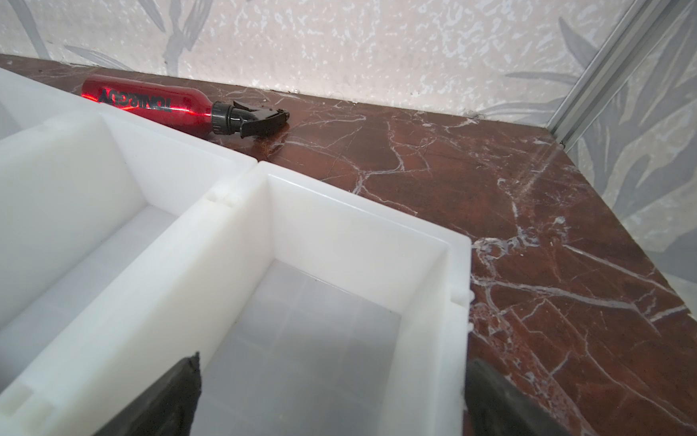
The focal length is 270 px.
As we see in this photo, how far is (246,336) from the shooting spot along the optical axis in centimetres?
16.0

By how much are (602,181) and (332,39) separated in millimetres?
405

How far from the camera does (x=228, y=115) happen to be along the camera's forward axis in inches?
10.29

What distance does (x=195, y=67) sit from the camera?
1.300 ft

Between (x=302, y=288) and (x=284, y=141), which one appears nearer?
(x=302, y=288)

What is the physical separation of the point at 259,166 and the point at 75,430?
118 mm

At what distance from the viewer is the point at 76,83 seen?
0.321 meters

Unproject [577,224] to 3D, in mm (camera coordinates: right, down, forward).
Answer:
(220, 6, 279)

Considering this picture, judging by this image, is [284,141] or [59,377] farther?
[284,141]

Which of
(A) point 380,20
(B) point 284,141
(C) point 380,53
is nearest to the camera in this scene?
(B) point 284,141

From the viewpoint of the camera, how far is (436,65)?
0.396 m

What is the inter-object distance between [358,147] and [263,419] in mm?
252

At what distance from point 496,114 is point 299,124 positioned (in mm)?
316

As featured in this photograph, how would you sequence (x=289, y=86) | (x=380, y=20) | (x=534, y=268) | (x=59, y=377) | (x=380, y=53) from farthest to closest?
(x=289, y=86) → (x=380, y=53) → (x=380, y=20) → (x=534, y=268) → (x=59, y=377)

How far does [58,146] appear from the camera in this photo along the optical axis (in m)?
0.140

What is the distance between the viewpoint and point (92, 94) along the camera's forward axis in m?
0.235

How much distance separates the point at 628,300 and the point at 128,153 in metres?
0.391

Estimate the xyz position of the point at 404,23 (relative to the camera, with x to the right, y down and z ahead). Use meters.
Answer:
(0.072, -0.240, 0.362)

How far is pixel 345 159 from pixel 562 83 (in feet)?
1.152

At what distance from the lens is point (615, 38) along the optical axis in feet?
1.194

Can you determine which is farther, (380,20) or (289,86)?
(289,86)

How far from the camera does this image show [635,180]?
1.140 feet

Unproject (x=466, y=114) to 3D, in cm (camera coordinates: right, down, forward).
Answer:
(18.2, -15.2, 43.8)
